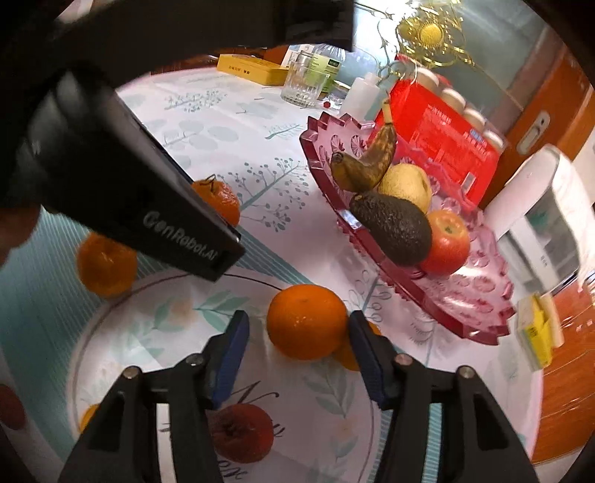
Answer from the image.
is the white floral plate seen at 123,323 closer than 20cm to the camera Yes.
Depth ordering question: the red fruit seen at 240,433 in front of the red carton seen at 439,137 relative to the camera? Yes.
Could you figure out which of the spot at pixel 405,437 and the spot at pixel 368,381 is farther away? The spot at pixel 368,381.
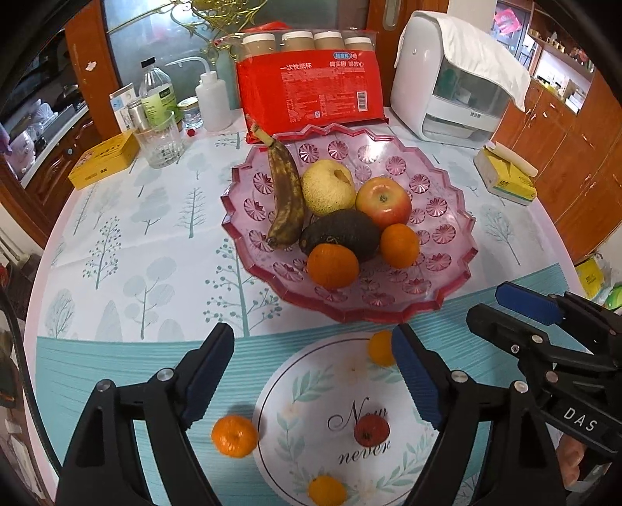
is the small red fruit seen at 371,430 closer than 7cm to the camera No.
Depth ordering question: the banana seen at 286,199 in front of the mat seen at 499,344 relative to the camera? No.
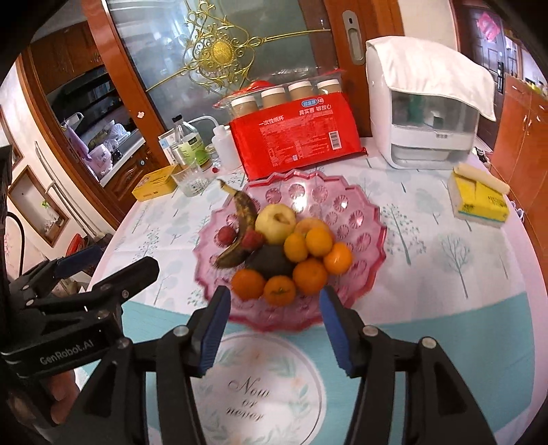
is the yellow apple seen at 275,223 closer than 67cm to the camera Yes.
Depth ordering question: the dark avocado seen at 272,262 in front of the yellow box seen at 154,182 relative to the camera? Yes.
